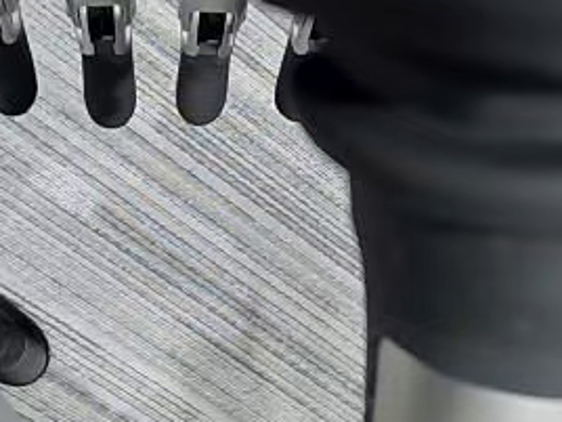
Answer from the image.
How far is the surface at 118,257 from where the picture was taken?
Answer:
59.1 cm.
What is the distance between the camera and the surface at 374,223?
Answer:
5.5 cm.
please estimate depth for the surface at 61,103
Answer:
57.6 cm.
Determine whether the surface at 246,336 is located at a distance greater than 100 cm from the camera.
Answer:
No.
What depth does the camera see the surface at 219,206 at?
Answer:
62.9 cm.
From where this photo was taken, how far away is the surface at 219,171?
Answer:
63.0 cm.
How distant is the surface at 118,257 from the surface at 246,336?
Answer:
14.8 cm.
